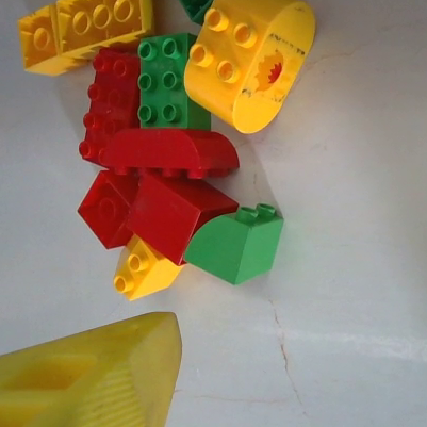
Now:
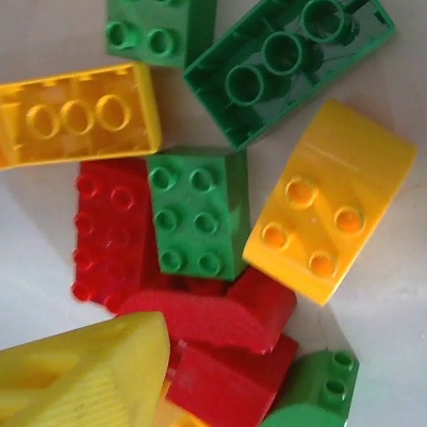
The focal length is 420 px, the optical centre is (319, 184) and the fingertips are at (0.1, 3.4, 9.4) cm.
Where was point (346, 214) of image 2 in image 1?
[241, 30]
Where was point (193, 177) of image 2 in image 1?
[165, 45]
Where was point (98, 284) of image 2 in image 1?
[97, 143]
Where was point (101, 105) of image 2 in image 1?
[117, 6]
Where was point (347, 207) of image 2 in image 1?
[241, 24]
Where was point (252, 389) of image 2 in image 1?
[186, 206]
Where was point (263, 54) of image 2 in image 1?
out of view
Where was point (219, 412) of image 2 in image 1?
[162, 233]
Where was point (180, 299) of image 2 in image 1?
[144, 133]
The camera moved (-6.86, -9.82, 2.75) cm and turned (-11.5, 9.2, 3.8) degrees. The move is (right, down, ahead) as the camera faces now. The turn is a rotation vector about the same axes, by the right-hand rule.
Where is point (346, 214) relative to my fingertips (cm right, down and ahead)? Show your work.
In image 1: (241, 30)
Lens distortion: small
Corrected for the turn = (241, 30) rotated by (11.5, -9.2, -3.8) degrees = (141, -77)
Shift in y = -77 - 214 = -291 px
Pixels from centre = -77 - 184 = -261 px
Depth = (focal length × move down - pixels from centre × move ahead) / shift = (420 × (-9.82) - (-261) × 2.75) / (-291) = (-4124.4 - (-717.75)) / (-291) = -3406.65 / (-291) = 11.7 cm
Right of the camera = (x - centre x) × depth / focal length = (346 - 319) × 11.7 / 420 = 0.8 cm
Down from the camera = (y - centre y) × depth / focal length = (214 - 184) × 11.7 / 420 = 0.8 cm
Offset = (right, down, depth) - fingertips = (0.8, 0.8, 11.7) - (0.1, 3.4, 9.4) = (0.7, -2.6, 2.3) cm
Between the fingers? no
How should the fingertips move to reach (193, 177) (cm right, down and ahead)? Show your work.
In image 1: (165, 45)
Lens distortion: small
Corrected for the turn = (165, 45) rotated by (11.5, -9.2, -3.8) degrees = (49, -58)
Shift in y = -58 - 177 = -235 px
Pixels from centre = -58 - 184 = -242 px
Depth = (focal length × move down - pixels from centre × move ahead) / shift = (420 × (-9.82) - (-242) × 2.75) / (-235) = (-4124.4 - (-665.5)) / (-235) = -3458.9 / (-235) = 14.7 cm
Right of the camera = (x - centre x) × depth / focal length = (193 - 319) × 14.7 / 420 = -4.4 cm
Down from the camera = (y - centre y) × depth / focal length = (177 - 184) × 14.7 / 420 = -0.2 cm
Offset = (right, down, depth) - fingertips = (-4.4, -0.2, 14.7) - (0.1, 3.4, 9.4) = (-4.5, -3.6, 5.3) cm
Between the fingers? no
